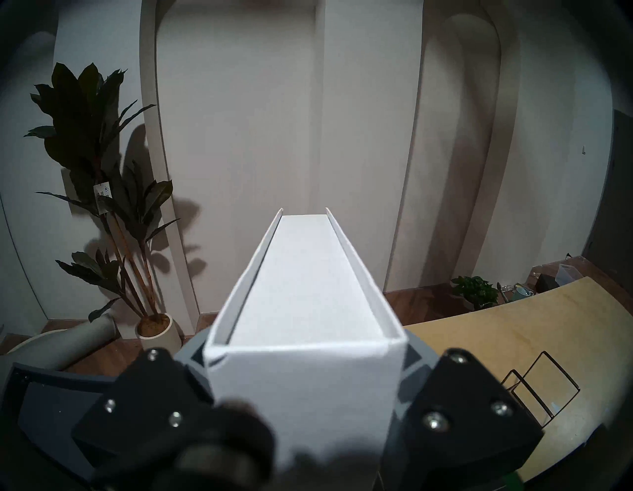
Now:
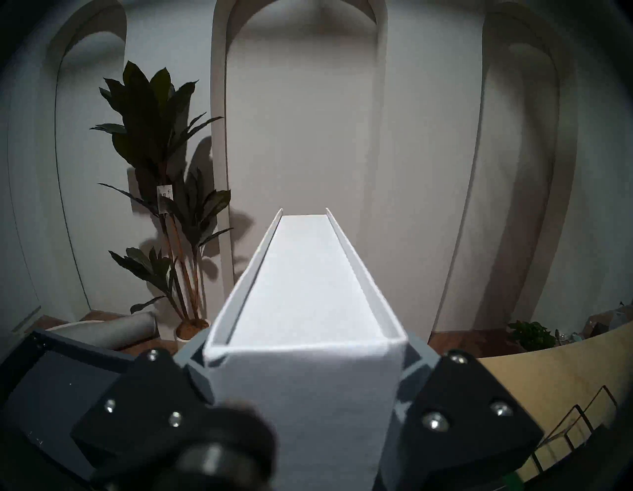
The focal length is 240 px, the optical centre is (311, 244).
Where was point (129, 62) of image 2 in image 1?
[57, 64]
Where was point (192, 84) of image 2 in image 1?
[120, 74]
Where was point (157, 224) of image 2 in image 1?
[98, 224]
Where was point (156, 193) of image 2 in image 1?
[93, 192]
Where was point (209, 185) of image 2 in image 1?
[148, 176]
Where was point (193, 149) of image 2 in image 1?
[126, 140]
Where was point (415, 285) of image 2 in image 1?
[364, 255]
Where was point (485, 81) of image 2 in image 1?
[423, 55]
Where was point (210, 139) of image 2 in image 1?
[143, 128]
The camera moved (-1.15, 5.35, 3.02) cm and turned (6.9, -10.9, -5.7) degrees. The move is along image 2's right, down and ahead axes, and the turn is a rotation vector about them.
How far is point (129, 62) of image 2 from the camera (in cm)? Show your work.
Same point in image 1: (57, 64)
Lens distortion: too large to triangulate
Depth ≈ 65.9 cm
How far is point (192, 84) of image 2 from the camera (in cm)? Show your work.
Same point in image 1: (120, 74)
Lens distortion: too large to triangulate
Depth ≈ 81.8 cm
